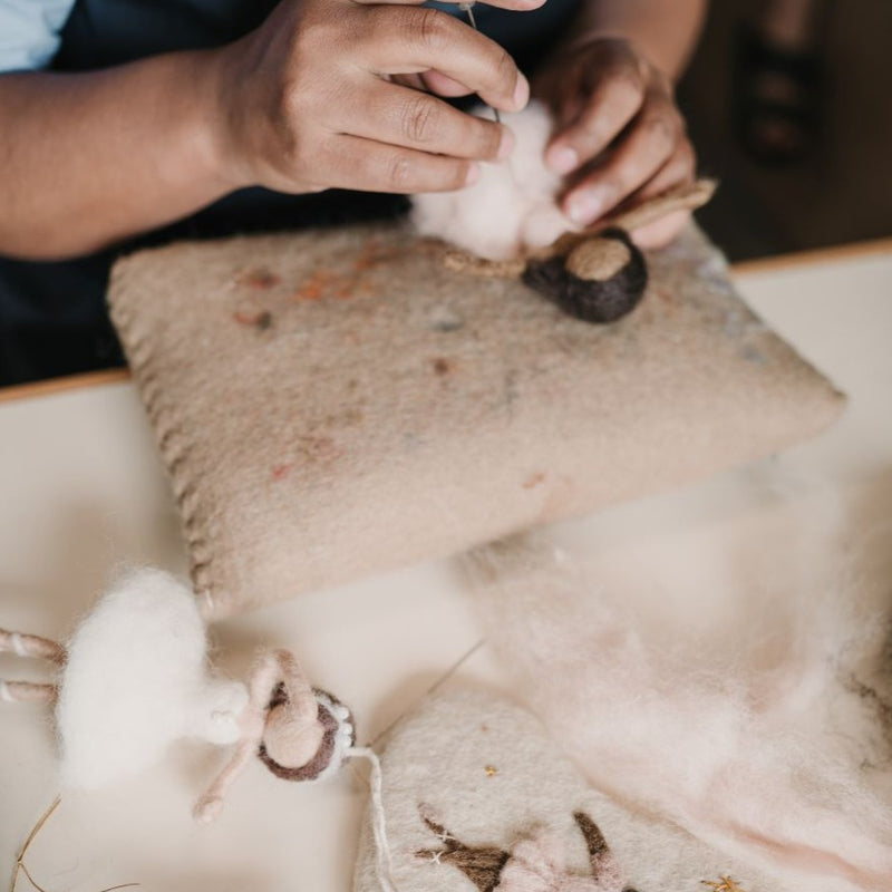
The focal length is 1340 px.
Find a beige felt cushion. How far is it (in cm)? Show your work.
Pixel: (427, 398)
Edge pixels: (148, 409), (829, 387)
Size in pixels = √((829 − 148)² + (409 − 387)²) = 681 px
Physical size ≈ 24.0 cm
Distance = focal length × physical size / size in pixels = 1340 × 24.0 / 681 = 47.2 cm
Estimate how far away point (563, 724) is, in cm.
42.9
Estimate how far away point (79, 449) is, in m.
0.492
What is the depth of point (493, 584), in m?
0.467
